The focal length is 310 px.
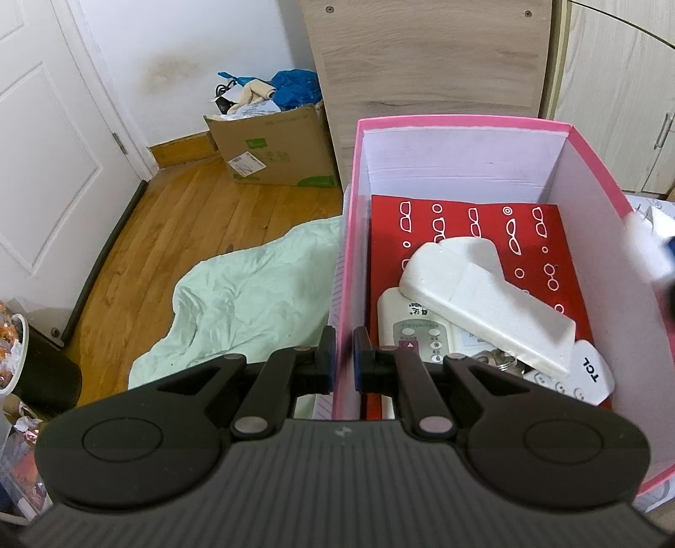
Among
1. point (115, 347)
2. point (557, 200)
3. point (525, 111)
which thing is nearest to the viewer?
point (557, 200)

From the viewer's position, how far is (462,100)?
524 millimetres

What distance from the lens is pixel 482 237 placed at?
0.824ft

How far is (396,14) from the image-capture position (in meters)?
0.407

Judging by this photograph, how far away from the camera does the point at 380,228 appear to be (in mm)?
268

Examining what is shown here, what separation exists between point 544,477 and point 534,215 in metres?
0.290

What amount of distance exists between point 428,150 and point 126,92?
1.215 meters

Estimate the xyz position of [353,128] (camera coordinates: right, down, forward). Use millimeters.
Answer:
(28, -275, 620)

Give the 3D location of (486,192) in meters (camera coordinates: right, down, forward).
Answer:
(0.146, -0.068, 0.285)

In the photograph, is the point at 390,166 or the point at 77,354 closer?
the point at 390,166

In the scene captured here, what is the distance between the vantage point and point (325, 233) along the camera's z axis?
0.748 m

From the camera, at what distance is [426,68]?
485 mm

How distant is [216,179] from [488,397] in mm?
1109

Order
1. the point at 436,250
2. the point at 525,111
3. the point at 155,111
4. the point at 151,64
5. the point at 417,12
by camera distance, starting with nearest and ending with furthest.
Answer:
1. the point at 436,250
2. the point at 417,12
3. the point at 525,111
4. the point at 151,64
5. the point at 155,111

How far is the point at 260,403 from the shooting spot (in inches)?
2.63

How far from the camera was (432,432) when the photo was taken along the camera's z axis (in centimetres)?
5.7

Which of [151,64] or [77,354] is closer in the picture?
[77,354]

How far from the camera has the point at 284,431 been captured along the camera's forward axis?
5.9 cm

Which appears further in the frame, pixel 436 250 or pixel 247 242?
pixel 247 242

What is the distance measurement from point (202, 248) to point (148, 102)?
0.670 metres

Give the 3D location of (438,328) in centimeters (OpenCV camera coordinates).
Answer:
(6.7, 4.7, 20.4)

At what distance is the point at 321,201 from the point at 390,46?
47.5 cm

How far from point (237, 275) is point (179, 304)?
0.499 ft
